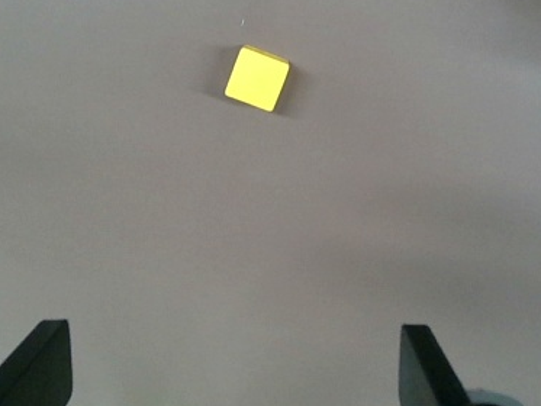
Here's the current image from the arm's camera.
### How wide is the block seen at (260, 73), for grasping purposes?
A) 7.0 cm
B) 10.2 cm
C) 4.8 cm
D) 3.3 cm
C

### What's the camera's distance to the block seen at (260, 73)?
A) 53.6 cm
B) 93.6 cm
A

